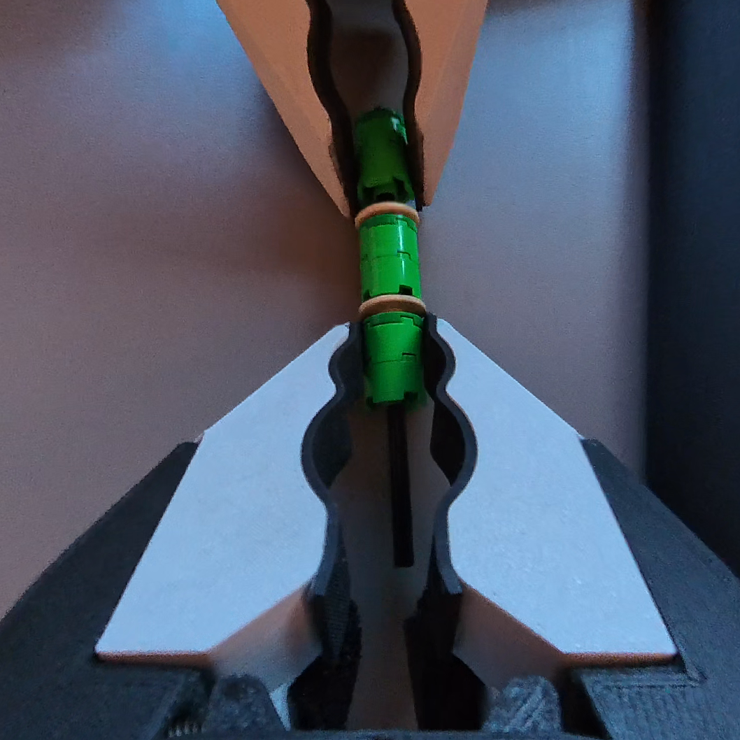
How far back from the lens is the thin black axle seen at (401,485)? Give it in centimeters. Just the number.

13.6

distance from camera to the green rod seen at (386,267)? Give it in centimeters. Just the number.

14.4

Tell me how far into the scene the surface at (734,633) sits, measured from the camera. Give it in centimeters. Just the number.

6.3

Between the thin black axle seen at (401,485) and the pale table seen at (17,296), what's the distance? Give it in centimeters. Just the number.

11.5

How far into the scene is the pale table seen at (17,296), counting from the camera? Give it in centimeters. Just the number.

15.7

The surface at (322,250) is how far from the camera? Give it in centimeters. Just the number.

16.4

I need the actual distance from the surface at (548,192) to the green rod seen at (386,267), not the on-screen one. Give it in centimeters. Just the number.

6.3

